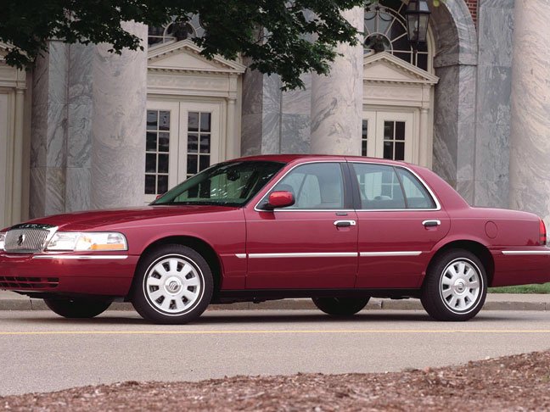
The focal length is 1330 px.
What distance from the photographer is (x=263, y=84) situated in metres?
23.0

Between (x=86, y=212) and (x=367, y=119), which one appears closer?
(x=86, y=212)

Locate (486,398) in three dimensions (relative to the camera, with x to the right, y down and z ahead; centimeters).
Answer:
(104, 94, 656)

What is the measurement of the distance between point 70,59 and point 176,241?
11.0 metres

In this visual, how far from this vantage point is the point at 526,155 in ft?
74.9

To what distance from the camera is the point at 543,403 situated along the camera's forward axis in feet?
20.8

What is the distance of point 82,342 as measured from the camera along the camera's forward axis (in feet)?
32.7

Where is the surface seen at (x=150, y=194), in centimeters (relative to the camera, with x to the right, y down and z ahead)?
(-218, -20, 2328)

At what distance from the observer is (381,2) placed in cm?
2438

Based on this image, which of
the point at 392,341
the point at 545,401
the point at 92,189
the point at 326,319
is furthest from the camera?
the point at 92,189

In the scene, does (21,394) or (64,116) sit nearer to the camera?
(21,394)

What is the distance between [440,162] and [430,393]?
18466mm

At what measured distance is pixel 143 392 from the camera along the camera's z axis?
6.62 m

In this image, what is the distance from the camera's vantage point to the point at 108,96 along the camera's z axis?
747 inches

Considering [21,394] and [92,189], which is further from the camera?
[92,189]

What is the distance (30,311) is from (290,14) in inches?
224

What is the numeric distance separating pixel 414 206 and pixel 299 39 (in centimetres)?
590

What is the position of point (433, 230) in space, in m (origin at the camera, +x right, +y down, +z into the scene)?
(1.48, 0.23, 12.49)

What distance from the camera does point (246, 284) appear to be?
11716 mm

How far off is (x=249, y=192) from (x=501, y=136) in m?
13.5

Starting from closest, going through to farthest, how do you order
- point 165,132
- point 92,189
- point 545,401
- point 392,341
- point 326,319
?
point 545,401 < point 392,341 < point 326,319 < point 92,189 < point 165,132

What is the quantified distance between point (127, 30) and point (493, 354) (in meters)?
10.5

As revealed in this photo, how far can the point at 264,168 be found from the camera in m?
12.3
